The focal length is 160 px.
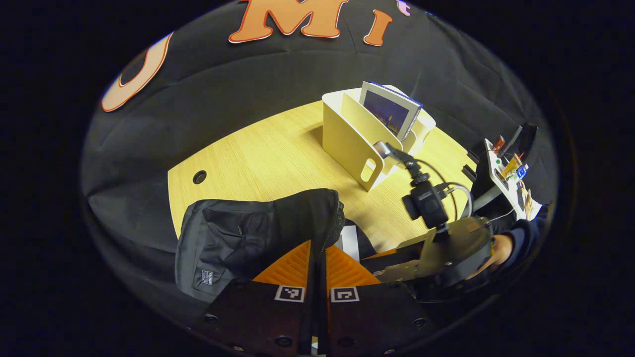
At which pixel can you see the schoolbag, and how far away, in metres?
(248, 233), 0.303 metres

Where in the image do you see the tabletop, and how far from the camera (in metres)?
[278, 154], 0.488 metres

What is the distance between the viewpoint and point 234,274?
0.776 ft

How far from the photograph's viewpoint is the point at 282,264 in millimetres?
100

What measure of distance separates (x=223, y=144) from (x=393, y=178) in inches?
23.96

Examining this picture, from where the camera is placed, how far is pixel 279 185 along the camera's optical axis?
424mm

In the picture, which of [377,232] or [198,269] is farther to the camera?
[377,232]

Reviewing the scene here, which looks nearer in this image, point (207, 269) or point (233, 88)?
point (207, 269)

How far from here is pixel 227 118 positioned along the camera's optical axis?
0.47m

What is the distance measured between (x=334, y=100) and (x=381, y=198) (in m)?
0.33

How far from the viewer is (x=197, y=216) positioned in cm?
28.6

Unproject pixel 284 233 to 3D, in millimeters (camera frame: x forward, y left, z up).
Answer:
(305, 67, -122)

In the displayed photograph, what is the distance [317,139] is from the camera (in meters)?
0.53

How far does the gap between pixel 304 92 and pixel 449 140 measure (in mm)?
776

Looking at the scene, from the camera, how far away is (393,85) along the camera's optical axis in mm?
670

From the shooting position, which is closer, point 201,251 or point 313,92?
point 201,251

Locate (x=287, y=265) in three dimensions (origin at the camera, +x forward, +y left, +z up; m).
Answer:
(0.099, 0.021, -0.069)

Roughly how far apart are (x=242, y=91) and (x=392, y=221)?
0.64 meters

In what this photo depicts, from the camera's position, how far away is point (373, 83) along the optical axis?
0.32 meters

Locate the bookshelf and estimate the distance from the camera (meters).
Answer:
(356, 133), 0.322 meters
